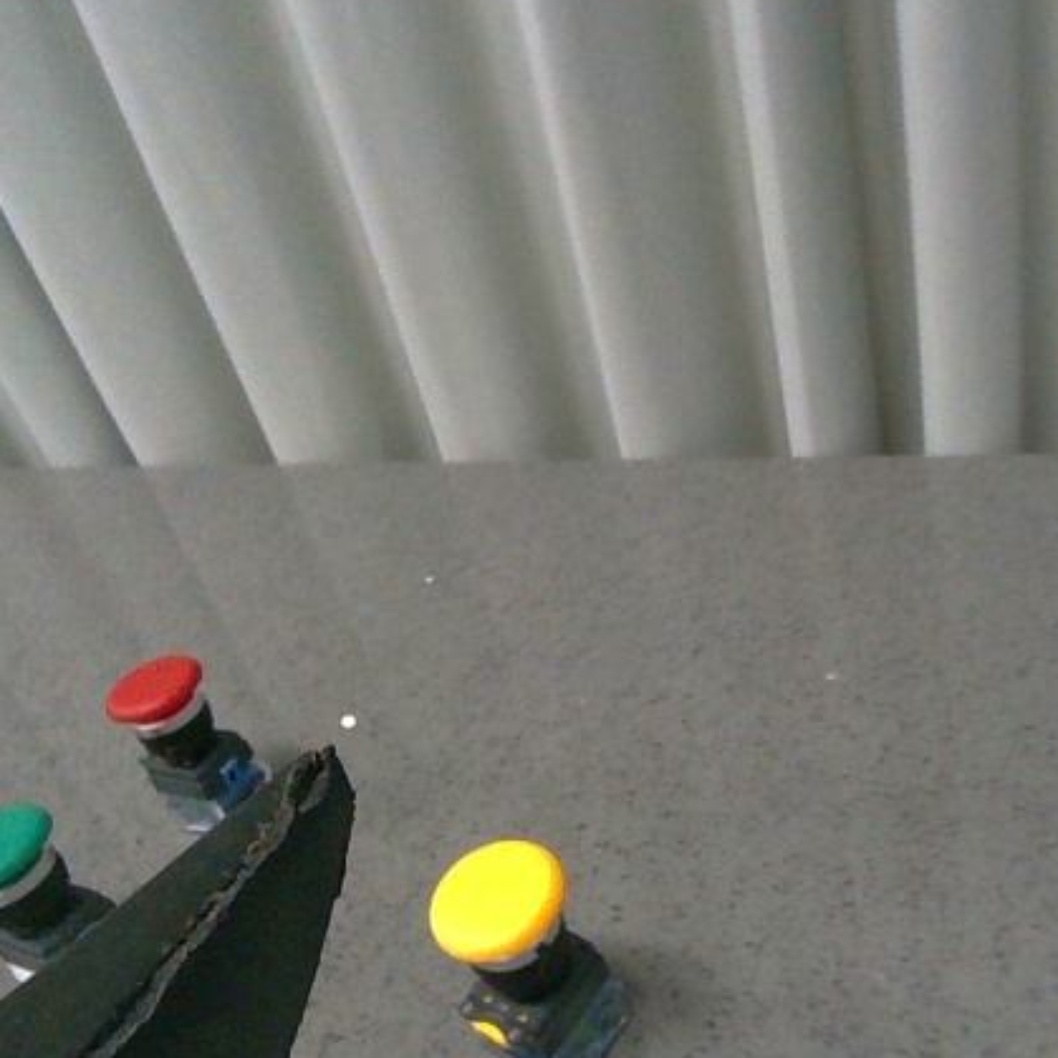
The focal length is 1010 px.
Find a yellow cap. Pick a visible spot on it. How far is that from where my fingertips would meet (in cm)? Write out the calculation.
Where the fingertips would meet: pixel (720, 775), depth ≈ 10.0 cm
Yellow cap: pixel (498, 902), depth ≈ 27.2 cm
Ahead = object depth - fingertip depth = 27.2 - 10.0 = 17.2 cm
Right of the fingertips ≈ -4.7 cm
Down from the fingertips ≈ 7.3 cm
Total distance = √(ahead² + right² + down²) = √(17.2² + (-4.7)² + 7.3²) = 19.3 cm
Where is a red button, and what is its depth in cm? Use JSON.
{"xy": [155, 688], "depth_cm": 40.5}
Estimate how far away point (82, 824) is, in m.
0.453
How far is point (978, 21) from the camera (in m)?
0.478
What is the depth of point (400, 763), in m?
0.446
